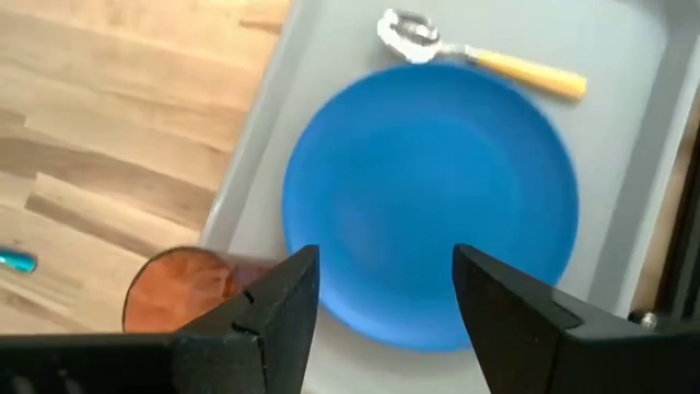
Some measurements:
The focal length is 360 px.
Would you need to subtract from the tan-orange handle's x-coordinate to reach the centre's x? Yes
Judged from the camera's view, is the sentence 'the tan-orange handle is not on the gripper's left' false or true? True
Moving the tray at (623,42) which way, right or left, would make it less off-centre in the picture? Left
